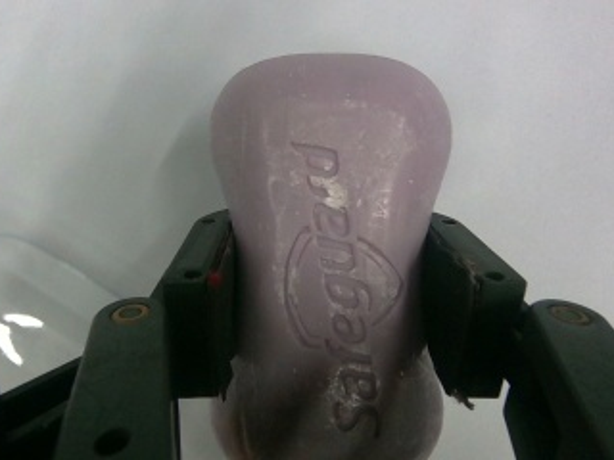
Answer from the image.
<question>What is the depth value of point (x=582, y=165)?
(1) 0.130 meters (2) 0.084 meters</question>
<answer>(1)</answer>
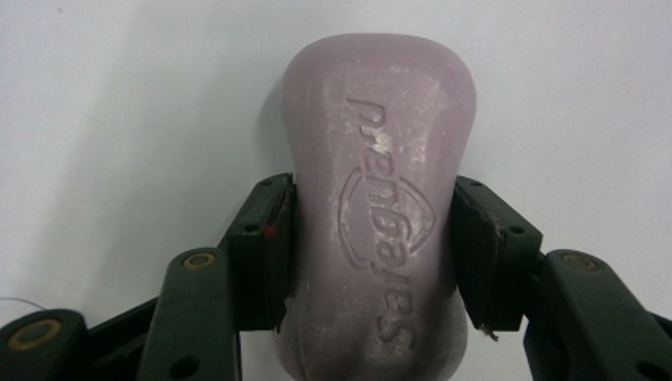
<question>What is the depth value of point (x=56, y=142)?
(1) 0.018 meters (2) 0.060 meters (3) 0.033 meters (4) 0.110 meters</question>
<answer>(4)</answer>
